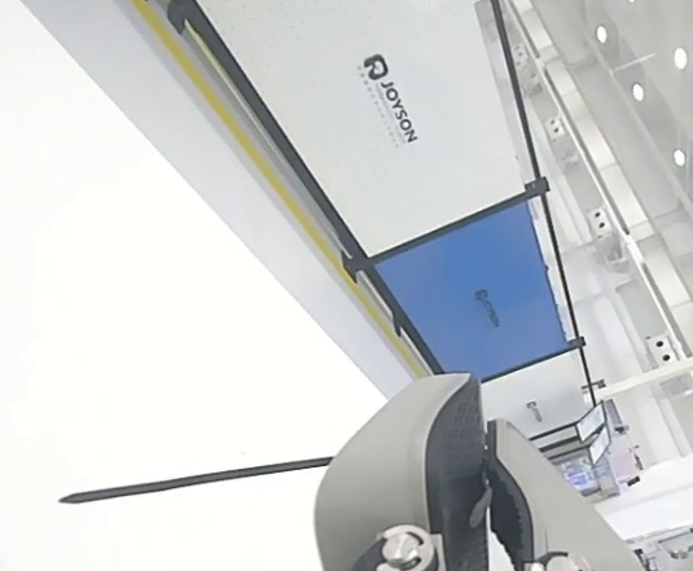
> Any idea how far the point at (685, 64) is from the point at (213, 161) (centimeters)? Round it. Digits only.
423
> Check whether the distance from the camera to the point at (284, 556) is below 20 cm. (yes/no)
No.
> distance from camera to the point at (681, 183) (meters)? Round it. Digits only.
4.62
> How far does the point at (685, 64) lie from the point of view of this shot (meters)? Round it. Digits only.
4.47
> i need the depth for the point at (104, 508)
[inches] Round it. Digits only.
11
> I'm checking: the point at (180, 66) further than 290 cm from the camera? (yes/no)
No.
